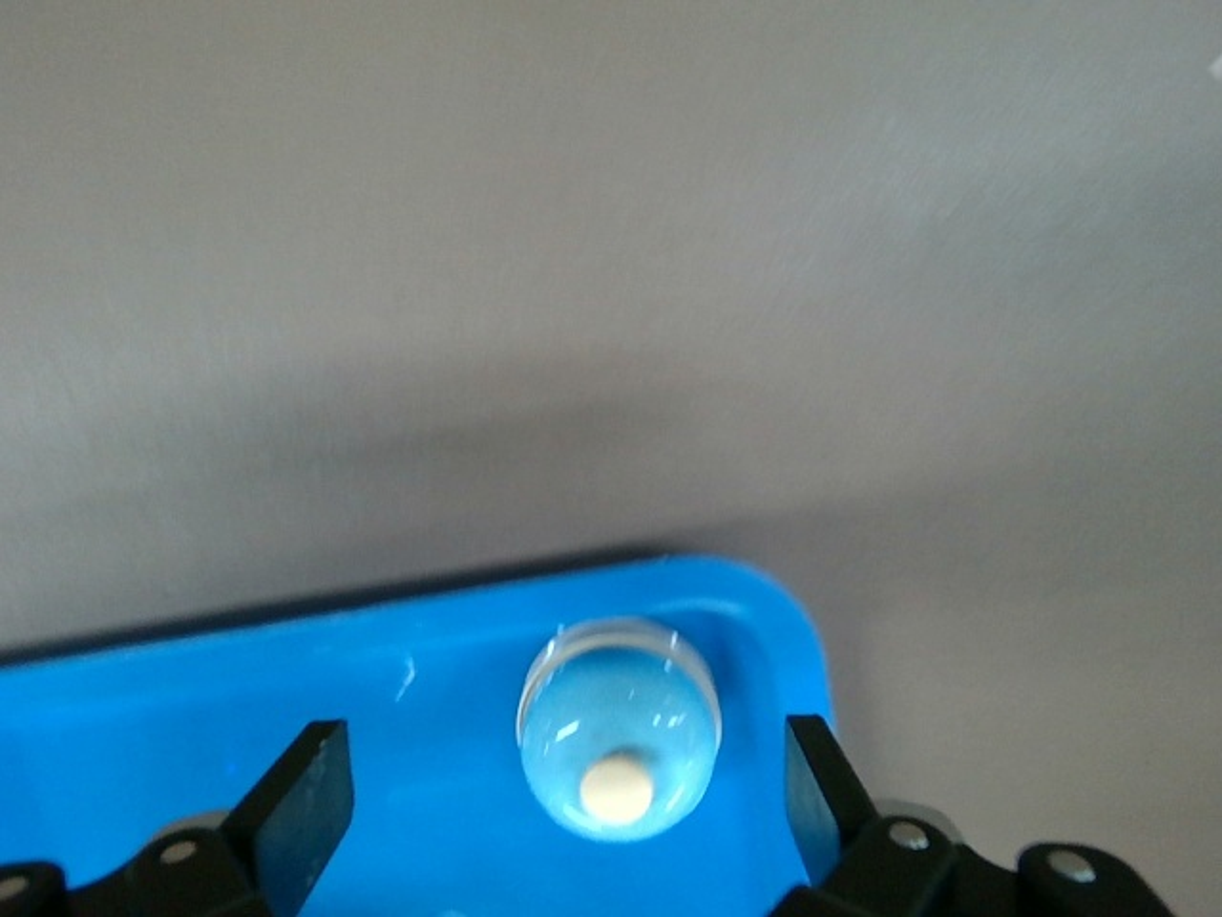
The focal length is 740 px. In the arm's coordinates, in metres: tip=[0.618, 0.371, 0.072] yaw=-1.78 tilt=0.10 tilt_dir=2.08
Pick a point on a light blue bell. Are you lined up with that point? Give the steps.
Light blue bell: at (617, 734)
Spot straight below the gripper: (592, 623)
Gap right in the image ≈ 0.009 m
Gap up in the image ≈ -0.022 m
Image right, in the arm's axes = (cos(yaw), sin(yaw)) = (cos(-1.78), sin(-1.78)) = (-0.208, -0.978)
Image up, in the arm's axes = (-sin(yaw), cos(yaw)) = (0.978, -0.208)
Move = gap right × image right + gap up × image up = 0.009 × (-0.208, -0.978) + (-0.022) × (0.978, -0.208) = (-0.023, -0.004) m
Goal = tip + move = (0.618, 0.371) + (-0.023, -0.004) = (0.595, 0.367) m
Length of the move = √((-0.023)² + (-0.004)²) = 0.023 m
Lined up (within 0.02 m)? 0.023 ≥ 0.02, so no
